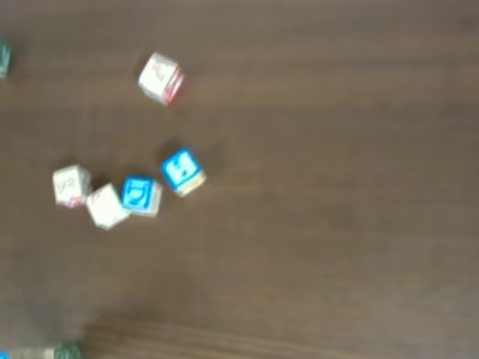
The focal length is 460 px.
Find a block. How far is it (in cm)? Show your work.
Pixel: (161, 78)
Edge pixels: (151, 98), (170, 59)
Size in the image = √((170 - 151)² + (98 - 59)²) = 43 px
Real size ≈ 4.4 cm
Distance = focal length × real size / size in the image = 460 × 4.4 / 43 = 47.1 cm
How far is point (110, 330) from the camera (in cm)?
47.8
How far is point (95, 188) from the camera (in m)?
0.50
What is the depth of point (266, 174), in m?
0.47
